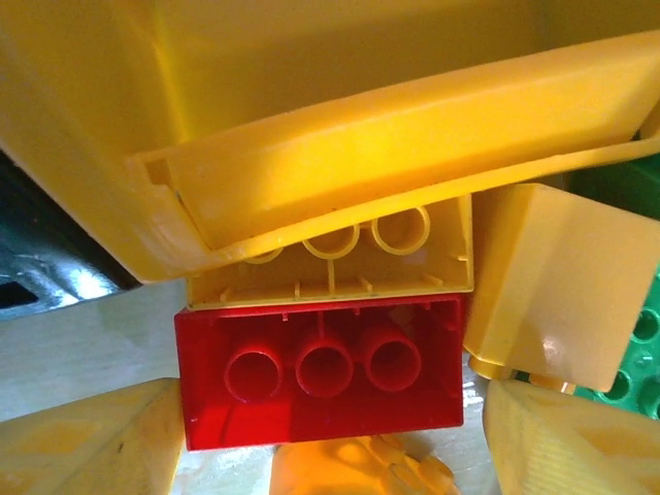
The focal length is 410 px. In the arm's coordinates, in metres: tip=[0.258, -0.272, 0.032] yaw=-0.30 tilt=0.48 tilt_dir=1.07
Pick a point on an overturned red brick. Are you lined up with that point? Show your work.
Overturned red brick: pixel (320, 371)
Spot straight below the gripper: (334, 373)
Offset right in the picture ≈ -0.003 m
Offset up in the picture ≈ 0.000 m
Picture right, in the arm's axes = (cos(yaw), sin(yaw)) = (cos(-0.30), sin(-0.30)) = (0.955, -0.296)
Picture up, in the arm's axes = (-sin(yaw), cos(yaw)) = (0.296, 0.955)
Move = offset right * picture right + offset up * picture up = -0.003 * (0.955, -0.296) + 0.000 * (0.296, 0.955) = (-0.003, 0.001) m
Target = tip + move = (0.258, -0.272) + (-0.003, 0.001) = (0.255, -0.271) m
Length of the move = sqrt((-0.003)^2 + 0.001^2) = 0.003 m
Lined up (within 0.02 m)? 0.003 < 0.02, so yes
